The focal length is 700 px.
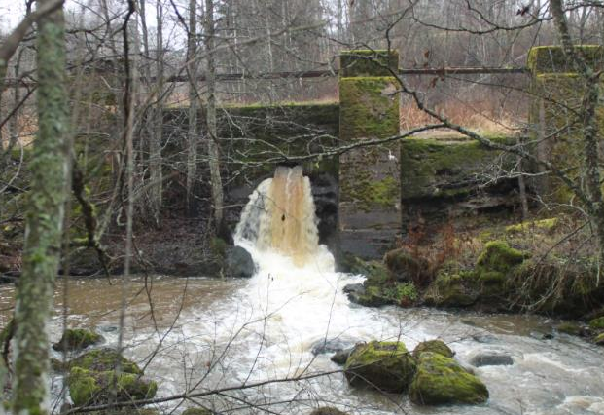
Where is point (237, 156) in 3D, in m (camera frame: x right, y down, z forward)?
(-1.55, -1.23, 16.79)

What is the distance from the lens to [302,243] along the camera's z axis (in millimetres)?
14933

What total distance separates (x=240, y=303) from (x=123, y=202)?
10057mm

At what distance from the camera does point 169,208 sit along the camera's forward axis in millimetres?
16298

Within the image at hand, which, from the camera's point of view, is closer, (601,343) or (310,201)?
(601,343)

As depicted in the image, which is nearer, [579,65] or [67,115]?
[67,115]

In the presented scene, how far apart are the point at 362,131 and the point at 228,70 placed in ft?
14.9

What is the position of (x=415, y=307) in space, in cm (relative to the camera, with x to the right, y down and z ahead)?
(195, 171, 1198)

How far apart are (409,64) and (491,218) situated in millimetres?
7238

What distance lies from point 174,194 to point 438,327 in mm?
8138

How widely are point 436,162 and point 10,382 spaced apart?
12.6 metres

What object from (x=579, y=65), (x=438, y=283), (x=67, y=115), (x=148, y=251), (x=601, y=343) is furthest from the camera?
(x=148, y=251)

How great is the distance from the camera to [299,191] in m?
15.5

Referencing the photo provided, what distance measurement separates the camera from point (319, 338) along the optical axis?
9.85m

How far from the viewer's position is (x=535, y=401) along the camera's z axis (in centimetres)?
780

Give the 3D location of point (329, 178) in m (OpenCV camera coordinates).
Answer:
(0.61, -0.64, 15.81)

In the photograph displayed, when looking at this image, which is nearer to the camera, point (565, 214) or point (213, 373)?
point (213, 373)

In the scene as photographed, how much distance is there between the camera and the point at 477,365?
897 centimetres

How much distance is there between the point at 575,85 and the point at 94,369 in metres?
10.5

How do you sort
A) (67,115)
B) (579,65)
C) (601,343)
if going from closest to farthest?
(67,115)
(579,65)
(601,343)

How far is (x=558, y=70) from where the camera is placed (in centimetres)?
1453

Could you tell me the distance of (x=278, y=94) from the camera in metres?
18.4

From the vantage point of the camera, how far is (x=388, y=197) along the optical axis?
14699 millimetres
